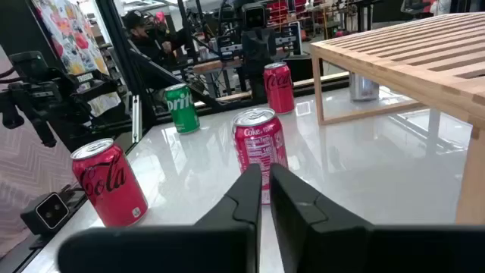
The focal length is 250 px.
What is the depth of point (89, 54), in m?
3.267
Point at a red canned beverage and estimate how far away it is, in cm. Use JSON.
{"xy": [101, 169], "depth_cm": 32.0}
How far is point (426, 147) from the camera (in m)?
0.376
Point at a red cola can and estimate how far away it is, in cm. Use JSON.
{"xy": [278, 83], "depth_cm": 60.0}
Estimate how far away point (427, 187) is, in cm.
30.2
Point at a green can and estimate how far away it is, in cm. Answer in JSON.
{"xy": [177, 94], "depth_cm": 62.0}
